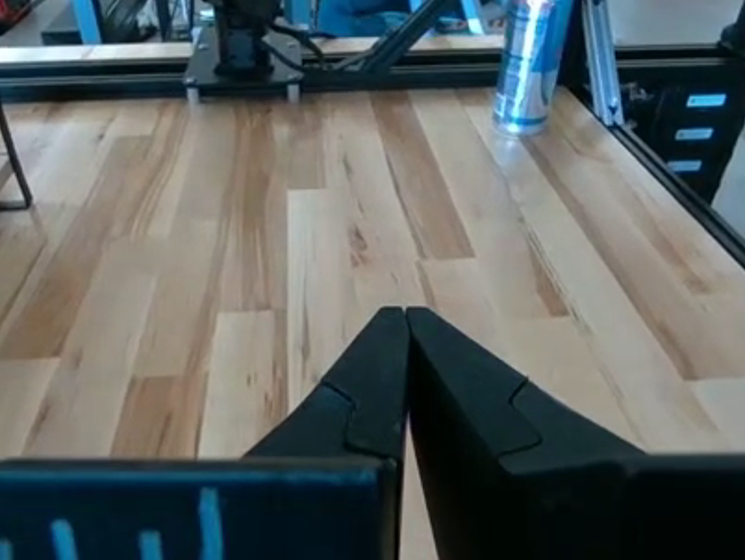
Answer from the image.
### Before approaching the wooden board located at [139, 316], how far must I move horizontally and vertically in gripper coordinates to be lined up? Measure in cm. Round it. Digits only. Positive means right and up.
(-14, -12)

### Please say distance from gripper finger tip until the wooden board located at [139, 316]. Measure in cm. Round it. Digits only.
30

